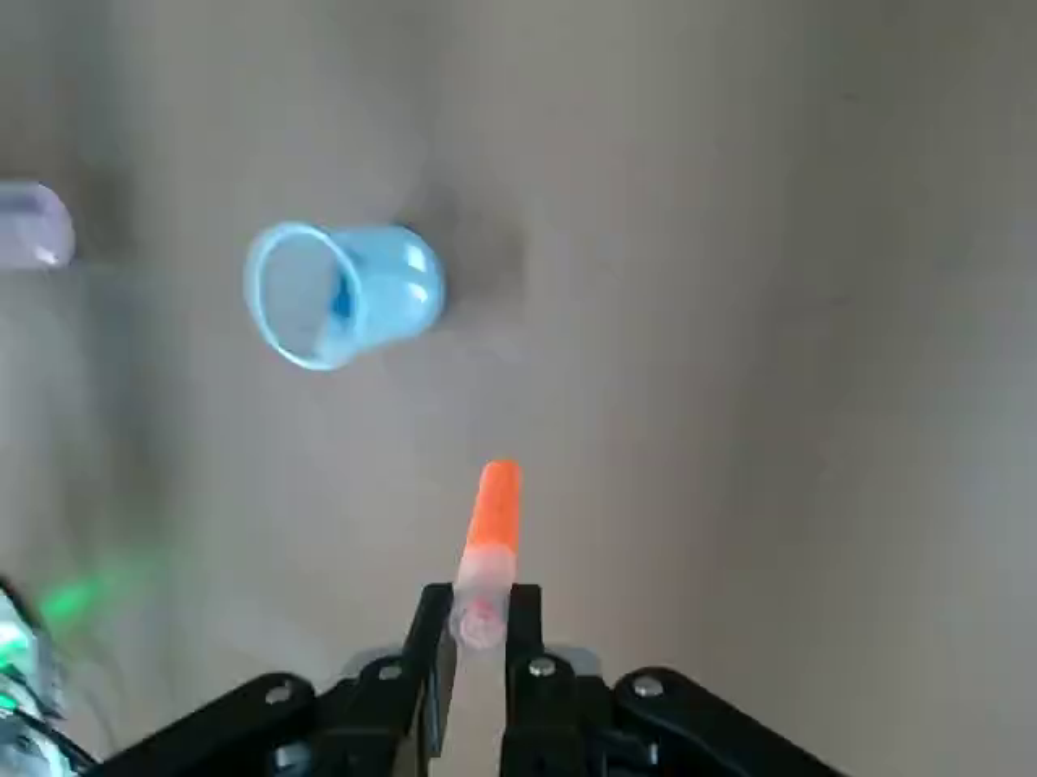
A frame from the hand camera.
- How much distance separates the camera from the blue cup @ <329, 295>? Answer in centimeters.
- Looks like 41.4 cm.
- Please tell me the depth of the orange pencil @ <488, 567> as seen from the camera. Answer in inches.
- Estimated at 6.4 in.
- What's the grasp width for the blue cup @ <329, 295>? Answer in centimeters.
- My estimate is 8.3 cm.
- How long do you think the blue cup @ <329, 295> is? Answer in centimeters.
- around 13.4 cm
